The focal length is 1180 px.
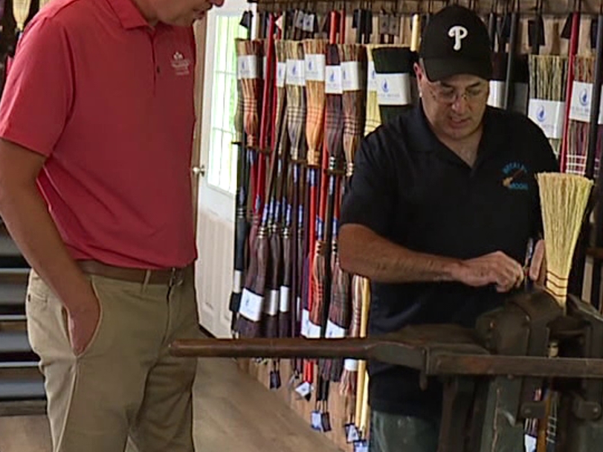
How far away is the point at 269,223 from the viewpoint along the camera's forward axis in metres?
5.30

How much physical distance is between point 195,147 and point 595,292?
4.21m

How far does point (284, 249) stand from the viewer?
5.22 metres

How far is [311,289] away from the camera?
500 cm

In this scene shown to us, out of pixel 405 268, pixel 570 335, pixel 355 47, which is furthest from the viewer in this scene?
pixel 355 47

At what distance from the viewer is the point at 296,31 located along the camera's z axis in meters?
5.42

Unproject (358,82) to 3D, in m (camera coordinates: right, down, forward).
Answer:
(0.22, -0.55, 4.53)

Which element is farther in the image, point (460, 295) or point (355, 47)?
point (355, 47)

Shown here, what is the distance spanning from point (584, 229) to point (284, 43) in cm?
252

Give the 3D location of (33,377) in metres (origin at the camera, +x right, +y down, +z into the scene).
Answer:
(-1.16, 0.66, 5.37)

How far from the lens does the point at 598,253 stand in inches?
117

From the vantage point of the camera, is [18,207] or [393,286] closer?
[18,207]

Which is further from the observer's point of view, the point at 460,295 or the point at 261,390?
the point at 261,390

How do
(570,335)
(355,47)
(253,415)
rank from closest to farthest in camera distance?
1. (570,335)
2. (355,47)
3. (253,415)

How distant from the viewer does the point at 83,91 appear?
2.33m

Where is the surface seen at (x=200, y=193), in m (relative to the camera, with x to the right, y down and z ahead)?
(-0.57, -0.19, 6.90)

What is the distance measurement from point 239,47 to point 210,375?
64.6 inches

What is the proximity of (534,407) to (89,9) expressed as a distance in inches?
45.1

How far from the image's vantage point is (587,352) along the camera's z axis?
2085 mm

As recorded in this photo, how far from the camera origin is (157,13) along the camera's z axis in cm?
239

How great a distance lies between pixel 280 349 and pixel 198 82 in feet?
16.8

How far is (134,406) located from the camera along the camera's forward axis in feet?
8.50

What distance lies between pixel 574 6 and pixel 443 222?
106 cm
